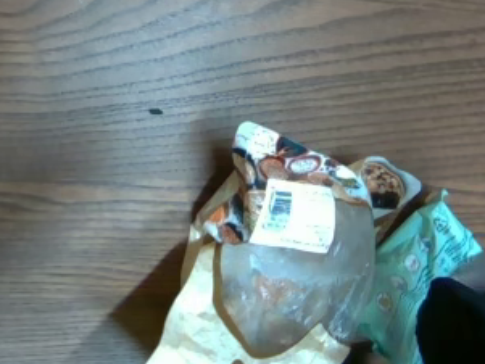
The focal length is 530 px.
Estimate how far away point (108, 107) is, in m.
0.316
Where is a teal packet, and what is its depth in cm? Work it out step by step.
Position in the image: (431, 245)
Endpoints: (381, 353), (449, 207)
Span in pixels = √((449 − 381)² + (353 − 207)²) = 161 px
True span ≈ 10.6 cm
Depth = focal length × true span / span in pixels = 530 × 10.6 / 161 = 34.9 cm
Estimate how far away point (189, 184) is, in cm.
33.0
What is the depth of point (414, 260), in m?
0.346
